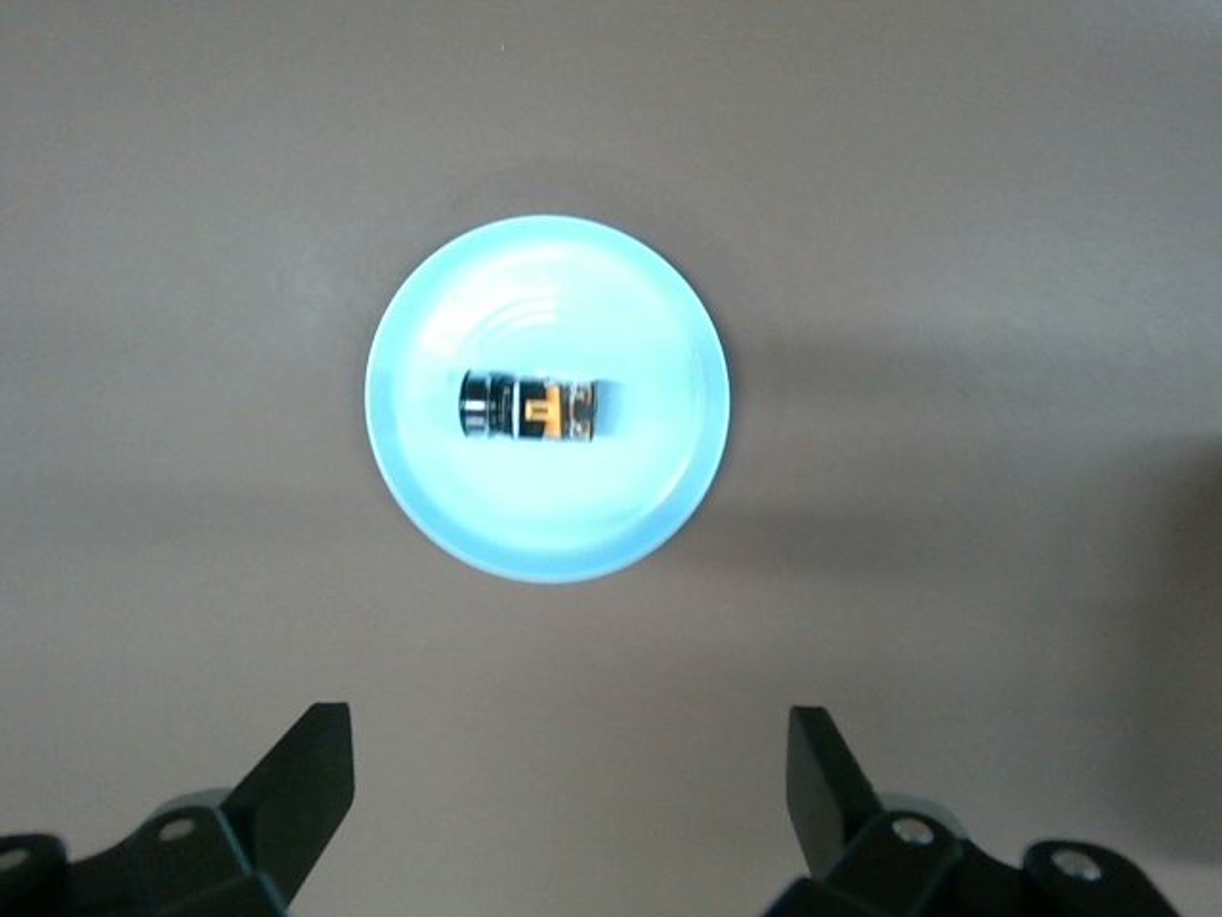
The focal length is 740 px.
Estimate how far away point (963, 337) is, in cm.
38.4
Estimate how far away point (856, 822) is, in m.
0.114
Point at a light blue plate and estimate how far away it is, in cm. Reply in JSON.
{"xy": [558, 297], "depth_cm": 37.7}
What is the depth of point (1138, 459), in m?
0.394
